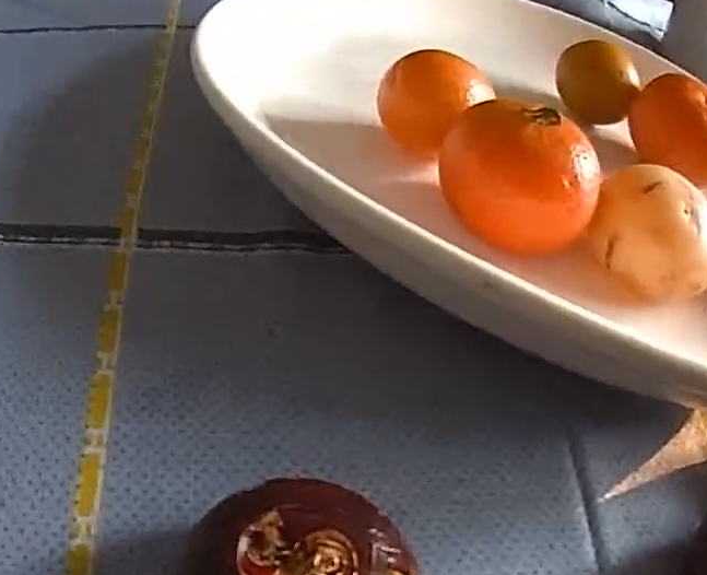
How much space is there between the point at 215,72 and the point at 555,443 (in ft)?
0.42

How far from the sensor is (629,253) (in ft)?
0.58

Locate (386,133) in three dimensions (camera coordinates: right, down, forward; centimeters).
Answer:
(1.3, -5.3, 23.0)

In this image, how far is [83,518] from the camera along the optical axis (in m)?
0.12

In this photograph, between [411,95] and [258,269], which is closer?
[258,269]

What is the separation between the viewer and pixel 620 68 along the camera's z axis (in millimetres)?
258

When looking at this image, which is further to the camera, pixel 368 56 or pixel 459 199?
pixel 368 56

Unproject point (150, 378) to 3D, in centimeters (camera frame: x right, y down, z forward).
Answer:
(-4.5, 2.0, 14.3)

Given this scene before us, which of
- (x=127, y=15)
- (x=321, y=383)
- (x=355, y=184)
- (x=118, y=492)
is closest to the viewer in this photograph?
(x=118, y=492)

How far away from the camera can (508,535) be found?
0.13 metres

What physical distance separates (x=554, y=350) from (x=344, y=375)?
4.8 cm

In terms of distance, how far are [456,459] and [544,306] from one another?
40 millimetres

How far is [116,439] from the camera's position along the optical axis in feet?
0.42

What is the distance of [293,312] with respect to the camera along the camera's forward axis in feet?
0.55

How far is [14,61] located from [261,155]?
0.571ft

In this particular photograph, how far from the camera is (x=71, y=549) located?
0.359 ft

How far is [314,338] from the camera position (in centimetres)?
16.1

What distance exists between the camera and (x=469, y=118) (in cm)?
17.4

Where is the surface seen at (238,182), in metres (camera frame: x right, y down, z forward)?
(-0.034, -0.033, 0.205)

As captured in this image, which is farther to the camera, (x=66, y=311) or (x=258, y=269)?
(x=258, y=269)

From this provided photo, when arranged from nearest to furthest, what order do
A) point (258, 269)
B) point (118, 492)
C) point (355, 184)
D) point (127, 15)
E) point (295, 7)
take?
point (118, 492) → point (258, 269) → point (355, 184) → point (295, 7) → point (127, 15)

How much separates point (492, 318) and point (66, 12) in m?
0.28

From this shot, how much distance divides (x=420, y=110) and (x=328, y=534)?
0.14 metres
